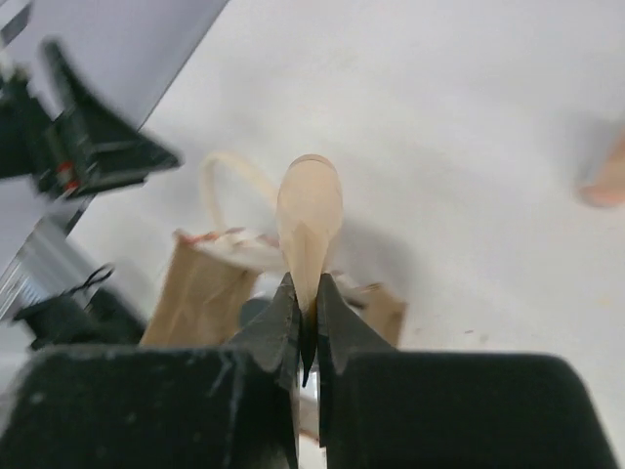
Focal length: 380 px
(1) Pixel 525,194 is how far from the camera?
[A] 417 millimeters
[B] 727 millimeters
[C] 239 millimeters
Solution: A
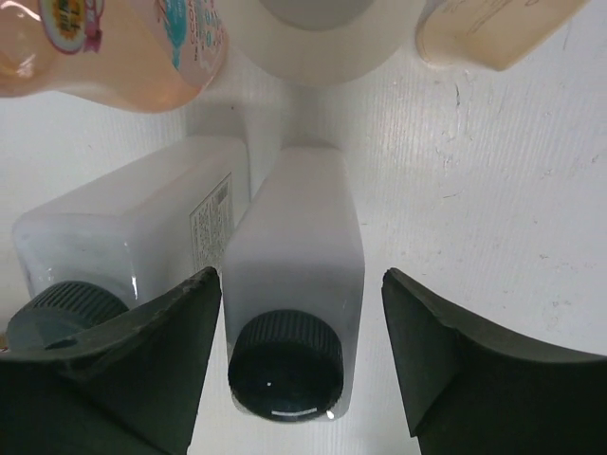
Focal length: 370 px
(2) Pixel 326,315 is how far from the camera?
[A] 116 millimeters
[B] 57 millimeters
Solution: A
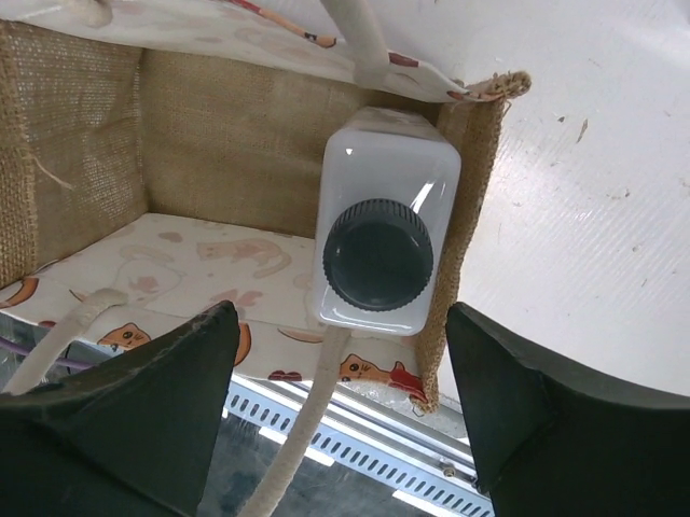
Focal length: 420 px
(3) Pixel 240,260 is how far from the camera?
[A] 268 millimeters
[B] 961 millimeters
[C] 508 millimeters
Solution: A
